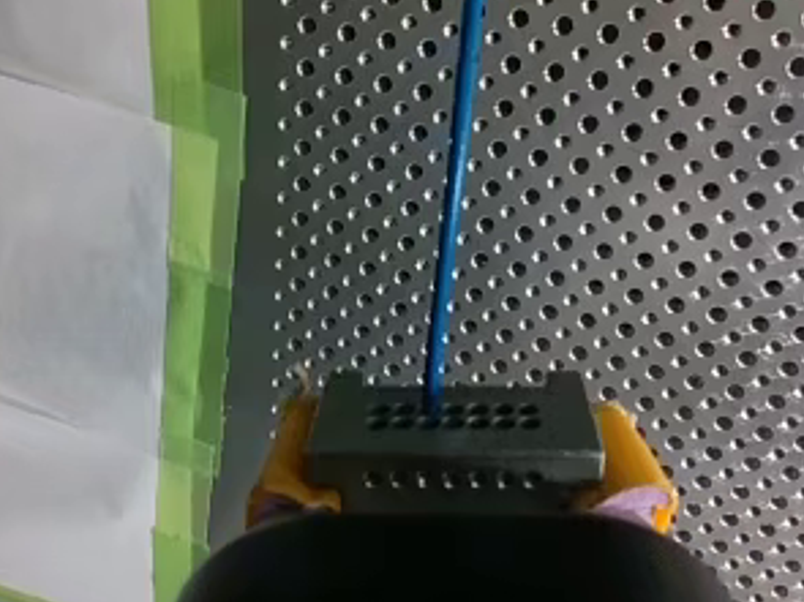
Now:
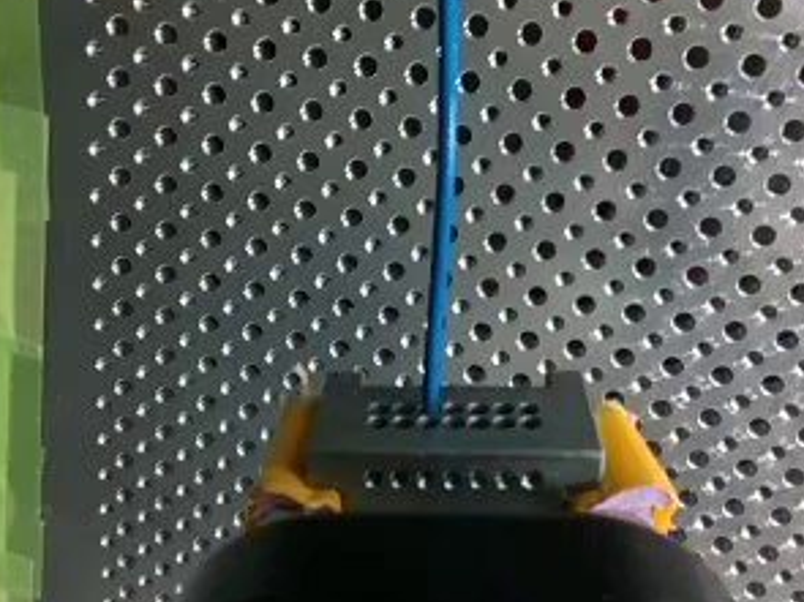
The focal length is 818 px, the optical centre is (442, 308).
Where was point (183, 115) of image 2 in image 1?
[357, 100]
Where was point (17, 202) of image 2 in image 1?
[217, 164]
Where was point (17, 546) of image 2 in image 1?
[202, 434]
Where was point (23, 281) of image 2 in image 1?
[219, 227]
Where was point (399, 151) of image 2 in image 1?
[535, 135]
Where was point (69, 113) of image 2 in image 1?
[263, 94]
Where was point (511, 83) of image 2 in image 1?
[635, 82]
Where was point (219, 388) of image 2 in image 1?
[372, 320]
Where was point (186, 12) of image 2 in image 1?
[364, 15]
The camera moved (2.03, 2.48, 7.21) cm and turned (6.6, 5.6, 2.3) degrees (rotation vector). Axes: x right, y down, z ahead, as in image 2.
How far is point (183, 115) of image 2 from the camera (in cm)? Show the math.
In image 1: (357, 100)
Lens distortion: small
Corrected for the turn = (357, 100) rotated by (-6.6, -5.6, -2.3) degrees = (271, 201)
Disparity in x = 271 - 183 = 88 px
Pixels from centre = 271 - 442 = -171 px
Depth = (focal length · move right - pixels from centre · move ahead) / disparity = (818 · 2.03 - (-171) · 7.21) / 88 = (1660.54 - (-1232.91)) / 88 = 2893.45 / 88 = 32.9 cm
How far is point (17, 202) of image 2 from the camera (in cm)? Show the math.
In image 1: (217, 164)
Lens distortion: small
Corrected for the turn = (217, 164) rotated by (-6.6, -5.6, -2.3) degrees = (128, 267)
Disparity in x = 128 - 17 = 111 px
Pixels from centre = 128 - 442 = -314 px
Depth = (focal length · move right - pixels from centre · move ahead) / disparity = (818 · 2.03 - (-314) · 7.21) / 111 = (1660.54 - (-2263.94)) / 111 = 3924.48 / 111 = 35.4 cm
